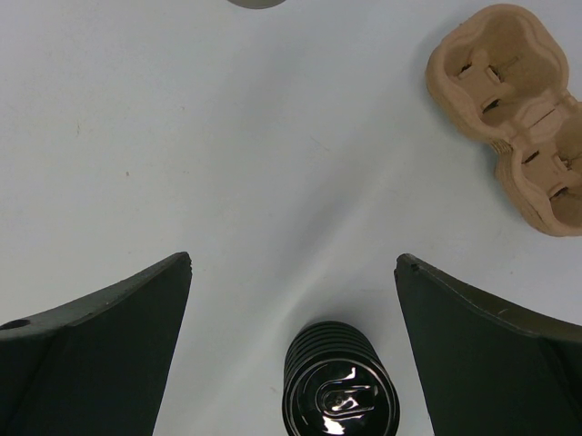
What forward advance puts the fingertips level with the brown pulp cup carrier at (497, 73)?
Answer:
25 centimeters
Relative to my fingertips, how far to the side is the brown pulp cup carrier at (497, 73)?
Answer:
Right 20 centimeters
